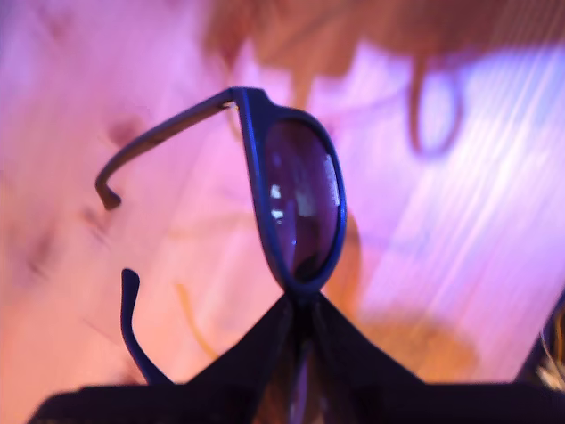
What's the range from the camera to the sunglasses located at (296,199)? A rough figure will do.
Looks like 13 cm.
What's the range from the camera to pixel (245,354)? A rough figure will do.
Looks like 9 cm.
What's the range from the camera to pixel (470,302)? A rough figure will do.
Looks like 21 cm.
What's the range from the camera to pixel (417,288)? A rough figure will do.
Looks like 22 cm.
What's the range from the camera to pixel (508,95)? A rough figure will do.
Looks like 21 cm.
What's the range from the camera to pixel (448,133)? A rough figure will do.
Looks like 22 cm.
